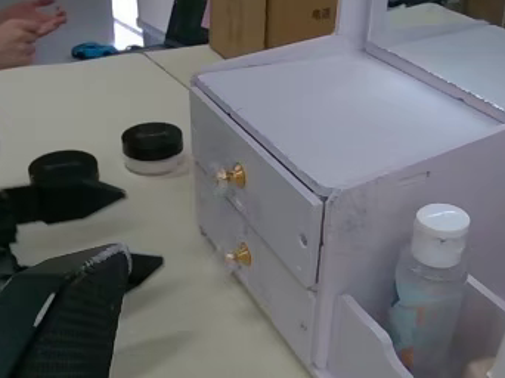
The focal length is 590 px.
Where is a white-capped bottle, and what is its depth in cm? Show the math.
Position in the image: (430, 270)
Edges: (396, 294), (461, 301)
Size in the image = sqrt((461 - 396)^2 + (301 - 294)^2) = 65 px
Physical size ≈ 2.8 cm
Distance = focal length * physical size / size in the image = 590 * 2.8 / 65 = 25.4 cm
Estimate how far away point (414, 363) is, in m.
0.266
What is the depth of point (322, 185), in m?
0.252
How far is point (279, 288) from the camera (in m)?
0.316
